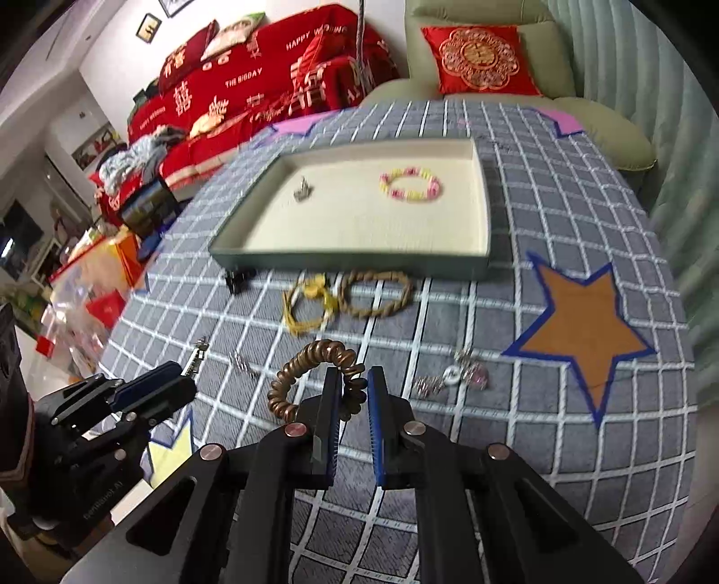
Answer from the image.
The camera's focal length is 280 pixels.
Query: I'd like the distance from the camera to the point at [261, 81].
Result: 1215mm.
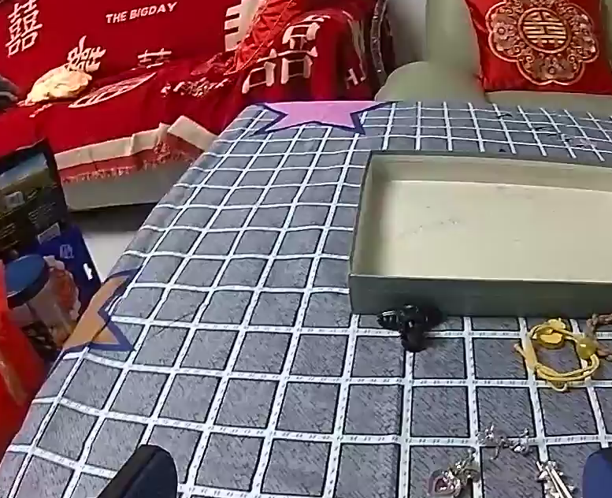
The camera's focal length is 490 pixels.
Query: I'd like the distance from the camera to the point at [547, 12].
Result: 1090mm.
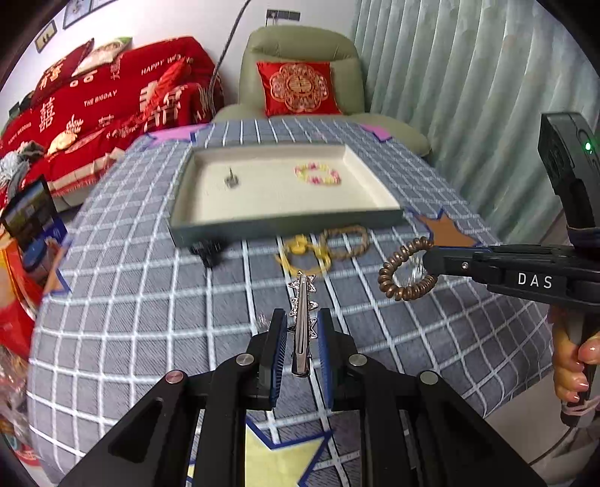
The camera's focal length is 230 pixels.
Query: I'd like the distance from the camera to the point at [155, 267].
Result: 218mm.
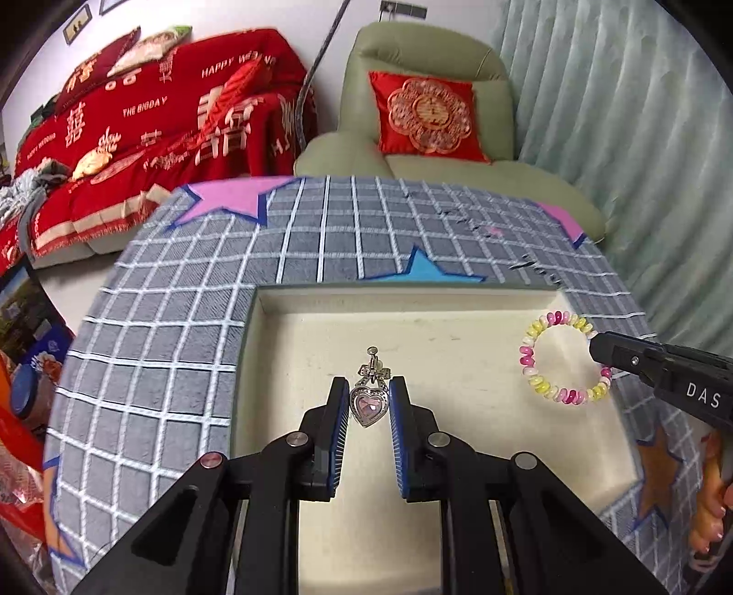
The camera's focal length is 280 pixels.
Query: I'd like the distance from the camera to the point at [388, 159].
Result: 798mm.
